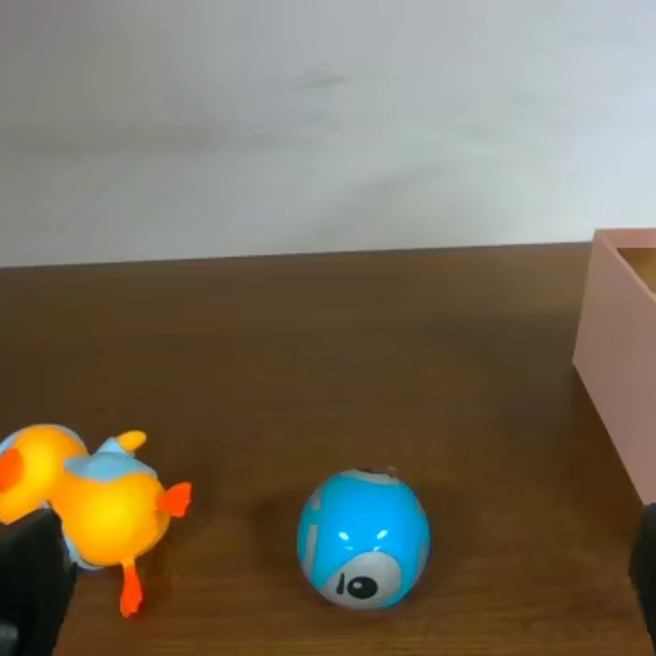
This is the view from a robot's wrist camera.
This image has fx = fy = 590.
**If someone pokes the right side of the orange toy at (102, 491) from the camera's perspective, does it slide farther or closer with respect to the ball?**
farther

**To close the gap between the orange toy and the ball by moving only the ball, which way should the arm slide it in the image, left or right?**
left

